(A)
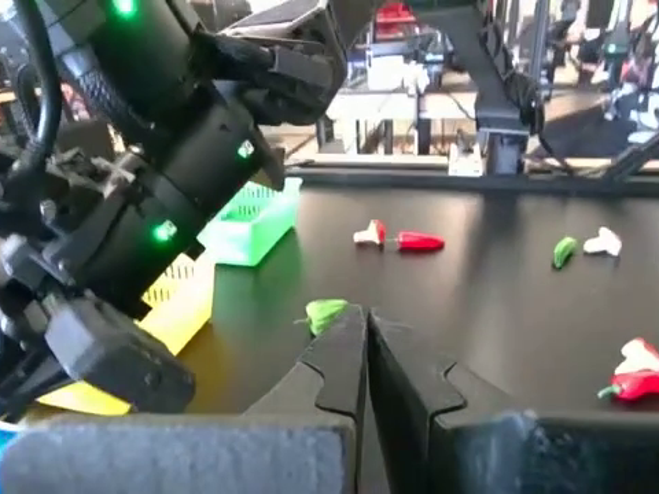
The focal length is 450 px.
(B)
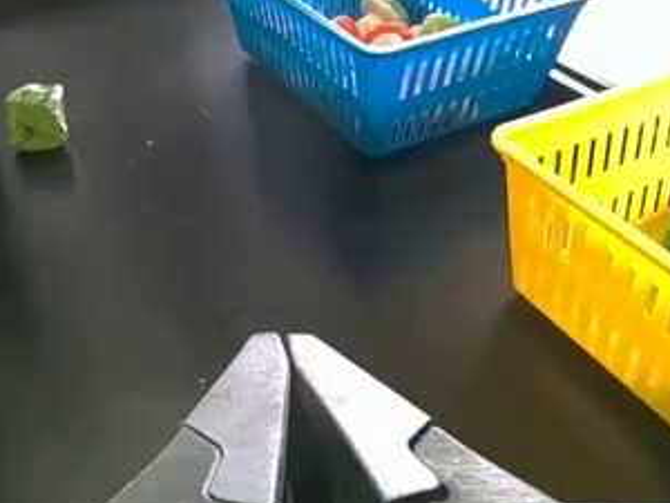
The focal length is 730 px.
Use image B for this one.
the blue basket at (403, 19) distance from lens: 37 centimeters
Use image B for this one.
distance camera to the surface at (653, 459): 21 centimeters
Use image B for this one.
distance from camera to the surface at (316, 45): 30 centimeters
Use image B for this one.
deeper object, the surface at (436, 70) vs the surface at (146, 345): The surface at (436, 70)
